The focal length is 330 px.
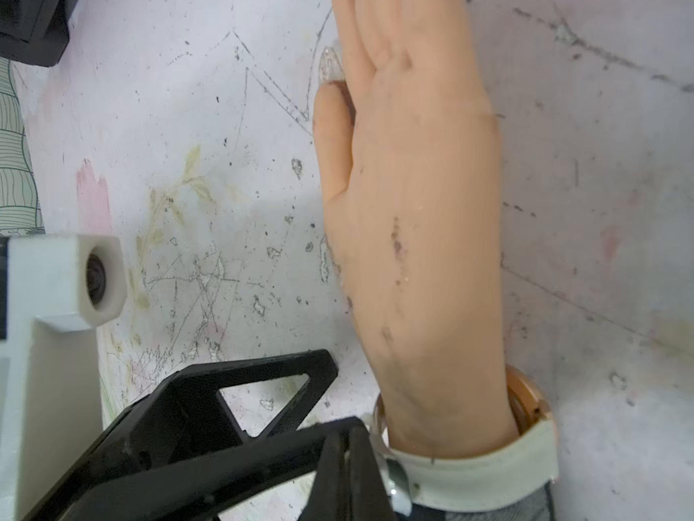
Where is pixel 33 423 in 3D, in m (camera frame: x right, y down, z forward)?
(-0.096, 0.046, 0.100)

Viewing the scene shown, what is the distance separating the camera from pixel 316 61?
0.16 metres

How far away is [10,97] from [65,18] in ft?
1.08

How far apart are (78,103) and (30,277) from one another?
1.223 ft

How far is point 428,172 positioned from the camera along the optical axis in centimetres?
8.6

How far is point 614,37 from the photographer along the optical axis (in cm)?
9.6

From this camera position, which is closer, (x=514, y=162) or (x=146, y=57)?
(x=514, y=162)

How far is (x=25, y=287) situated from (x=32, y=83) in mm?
556

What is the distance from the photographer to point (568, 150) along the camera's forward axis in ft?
0.35

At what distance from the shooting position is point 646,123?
9.4 centimetres

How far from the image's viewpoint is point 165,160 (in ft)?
0.86

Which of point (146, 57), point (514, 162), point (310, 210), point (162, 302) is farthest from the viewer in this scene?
point (162, 302)

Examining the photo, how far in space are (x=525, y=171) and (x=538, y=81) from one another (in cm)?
2.6

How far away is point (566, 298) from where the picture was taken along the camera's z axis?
0.367 ft

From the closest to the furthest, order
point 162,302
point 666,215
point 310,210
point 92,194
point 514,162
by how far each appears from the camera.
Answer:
point 666,215 < point 514,162 < point 310,210 < point 162,302 < point 92,194

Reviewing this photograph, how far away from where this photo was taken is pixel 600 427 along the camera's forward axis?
4.36 inches

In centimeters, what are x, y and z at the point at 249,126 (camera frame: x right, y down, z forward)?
(-5.8, -7.4, 19.6)

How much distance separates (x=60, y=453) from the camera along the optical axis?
110mm

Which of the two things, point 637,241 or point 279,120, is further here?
point 279,120

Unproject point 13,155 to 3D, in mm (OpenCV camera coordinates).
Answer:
(-553, -162, 540)

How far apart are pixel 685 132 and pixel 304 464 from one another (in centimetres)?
13.5

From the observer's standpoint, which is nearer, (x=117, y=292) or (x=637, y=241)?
(x=637, y=241)

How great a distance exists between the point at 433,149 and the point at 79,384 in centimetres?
13.9
